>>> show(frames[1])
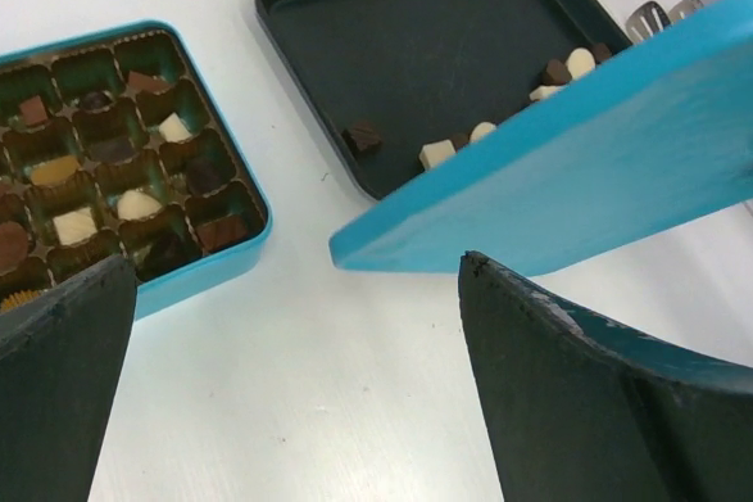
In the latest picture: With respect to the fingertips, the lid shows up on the right side of the frame.
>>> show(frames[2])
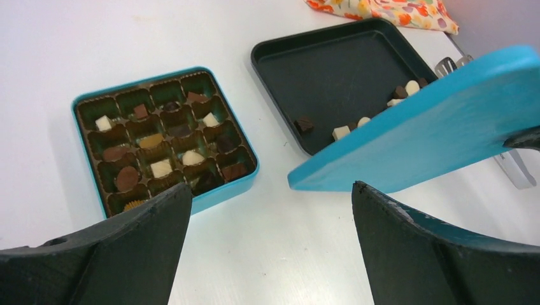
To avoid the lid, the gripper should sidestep left.
